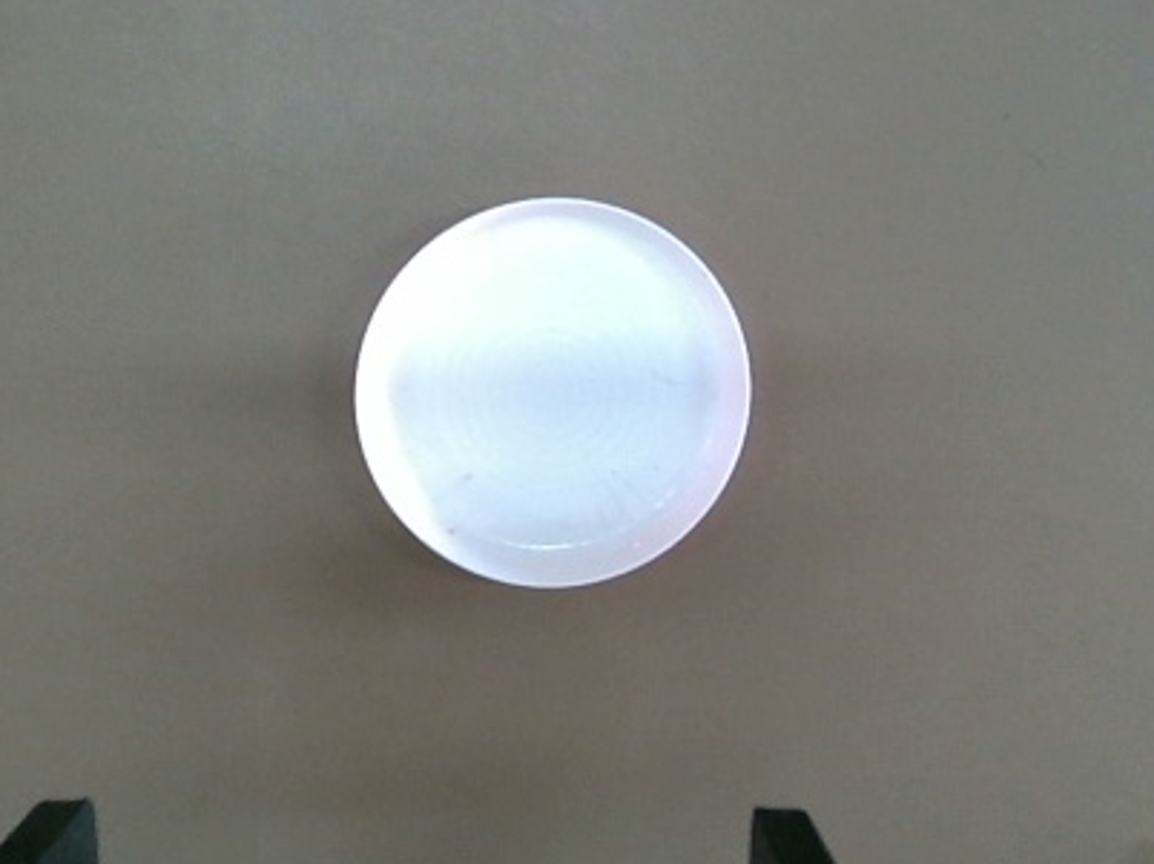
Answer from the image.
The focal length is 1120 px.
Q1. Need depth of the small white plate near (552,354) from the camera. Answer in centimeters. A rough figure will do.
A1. ~53 centimeters

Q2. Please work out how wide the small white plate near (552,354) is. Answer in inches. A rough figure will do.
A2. ~7 inches

